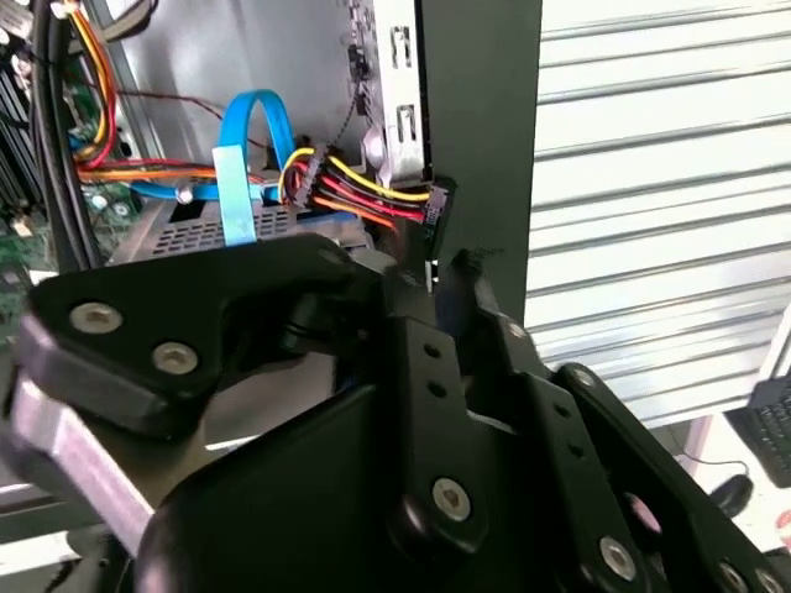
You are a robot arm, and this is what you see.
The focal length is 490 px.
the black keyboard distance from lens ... 68.9 cm
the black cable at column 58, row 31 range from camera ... 19.4 cm
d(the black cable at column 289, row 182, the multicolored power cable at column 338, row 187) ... 4.3 cm
